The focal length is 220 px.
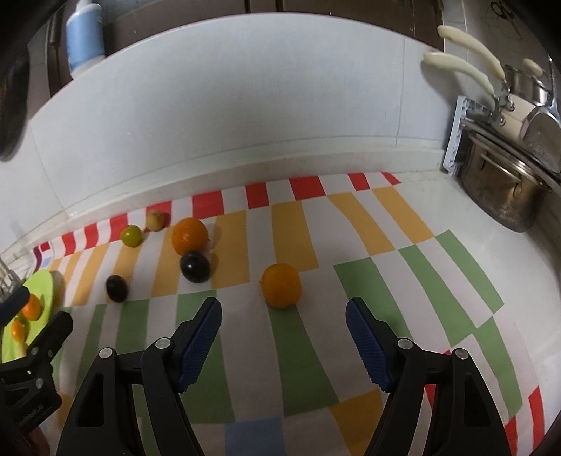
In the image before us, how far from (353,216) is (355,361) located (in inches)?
6.55

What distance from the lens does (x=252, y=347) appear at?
0.15 m

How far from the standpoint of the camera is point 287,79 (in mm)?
214

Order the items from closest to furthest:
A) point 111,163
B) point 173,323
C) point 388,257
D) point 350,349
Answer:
point 350,349
point 173,323
point 388,257
point 111,163

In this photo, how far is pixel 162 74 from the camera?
6.61 inches

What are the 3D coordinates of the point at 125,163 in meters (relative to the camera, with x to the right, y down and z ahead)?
(-0.223, -0.110, 0.229)

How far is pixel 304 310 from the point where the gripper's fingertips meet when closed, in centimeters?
4.5

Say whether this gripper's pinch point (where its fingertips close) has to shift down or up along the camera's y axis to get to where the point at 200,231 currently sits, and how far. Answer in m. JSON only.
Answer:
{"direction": "up", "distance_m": 0.046}

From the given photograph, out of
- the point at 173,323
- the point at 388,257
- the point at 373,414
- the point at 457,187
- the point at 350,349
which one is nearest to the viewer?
the point at 373,414

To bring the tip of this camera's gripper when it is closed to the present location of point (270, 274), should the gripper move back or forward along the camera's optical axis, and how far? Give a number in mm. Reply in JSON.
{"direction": "forward", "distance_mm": 34}

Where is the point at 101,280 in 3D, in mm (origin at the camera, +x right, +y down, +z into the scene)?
(-227, 49, 195)

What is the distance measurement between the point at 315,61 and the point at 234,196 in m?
0.21

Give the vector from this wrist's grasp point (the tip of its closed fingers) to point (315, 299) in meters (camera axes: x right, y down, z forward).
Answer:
(0.025, 0.012, 0.045)

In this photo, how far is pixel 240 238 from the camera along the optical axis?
9.12 inches

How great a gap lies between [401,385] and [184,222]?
8.45 inches

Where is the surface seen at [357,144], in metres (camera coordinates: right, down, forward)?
(0.112, -0.148, 0.294)

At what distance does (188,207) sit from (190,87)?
0.522 ft

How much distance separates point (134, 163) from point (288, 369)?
0.31 meters

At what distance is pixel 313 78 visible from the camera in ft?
0.71

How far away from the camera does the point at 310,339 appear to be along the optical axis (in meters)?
0.15

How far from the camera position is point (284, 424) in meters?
0.10

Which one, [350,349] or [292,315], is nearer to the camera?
[350,349]

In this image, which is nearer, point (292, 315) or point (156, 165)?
point (292, 315)

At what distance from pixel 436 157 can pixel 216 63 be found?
40.6 cm

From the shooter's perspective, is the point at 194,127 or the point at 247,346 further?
the point at 194,127

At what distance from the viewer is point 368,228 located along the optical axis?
0.23 m

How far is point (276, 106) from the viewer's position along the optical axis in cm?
23.8
